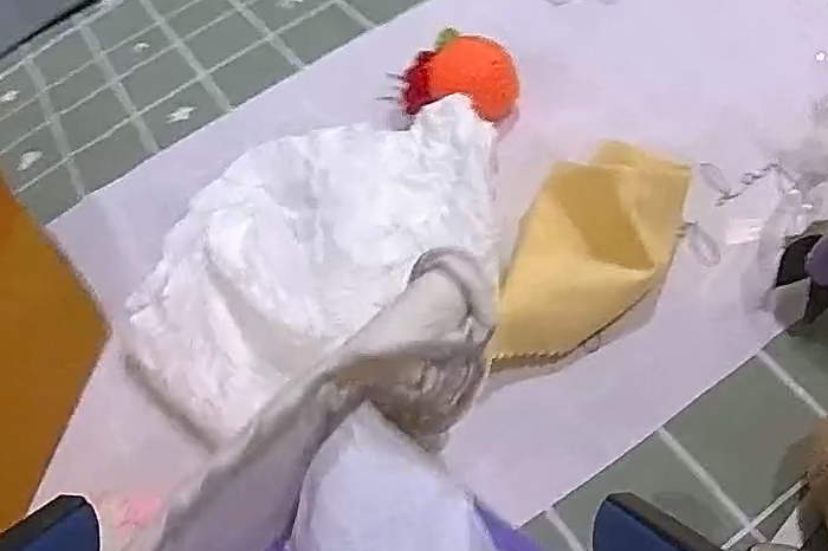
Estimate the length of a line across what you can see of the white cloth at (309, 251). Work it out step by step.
Real span: about 17.5 cm
Opposite edges: (129, 358), (494, 143)
Apparent span = sqrt((494 - 129)^2 + (358 - 143)^2) = 424 px
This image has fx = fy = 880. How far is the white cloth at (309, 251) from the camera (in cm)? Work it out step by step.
Distance from the camera = focal length * real span / apparent span = 880 * 17.5 / 424 = 36.3 cm
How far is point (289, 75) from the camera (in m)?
0.486
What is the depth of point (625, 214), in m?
0.308
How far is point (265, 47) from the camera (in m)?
0.511
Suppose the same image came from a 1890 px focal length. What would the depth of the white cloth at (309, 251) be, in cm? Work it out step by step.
Distance from the camera = focal length * real span / apparent span = 1890 * 17.5 / 424 = 78.0 cm
